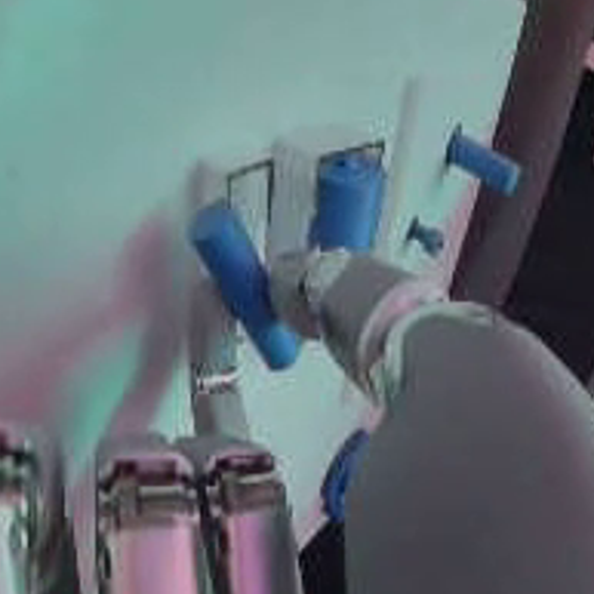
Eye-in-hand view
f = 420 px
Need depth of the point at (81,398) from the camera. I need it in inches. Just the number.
4.9

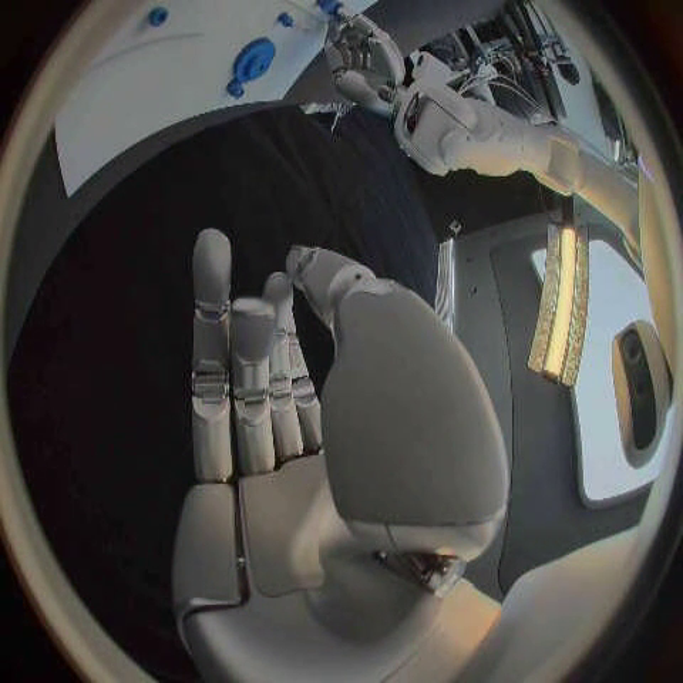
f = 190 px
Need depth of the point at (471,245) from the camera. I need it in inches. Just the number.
82.3

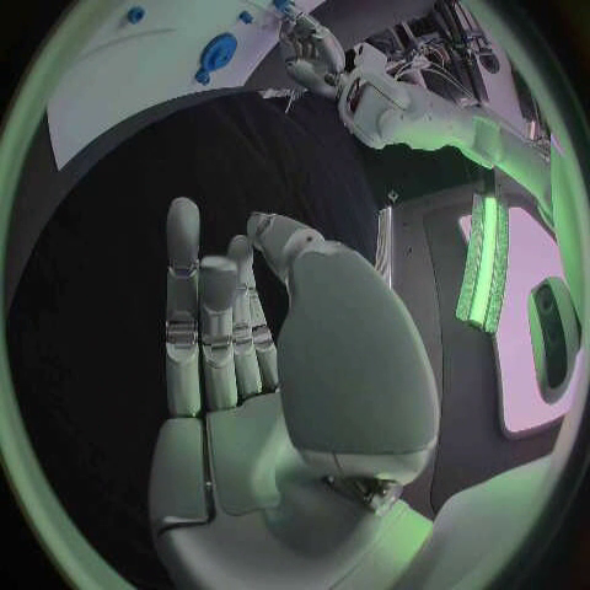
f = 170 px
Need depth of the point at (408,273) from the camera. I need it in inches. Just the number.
65.7

